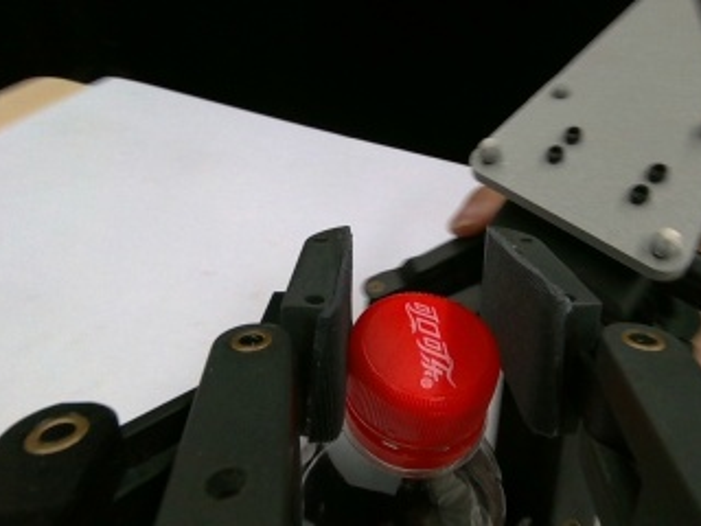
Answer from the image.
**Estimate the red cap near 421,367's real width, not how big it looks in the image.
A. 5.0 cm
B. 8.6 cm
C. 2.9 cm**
C

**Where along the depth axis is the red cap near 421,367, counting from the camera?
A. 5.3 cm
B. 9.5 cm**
B

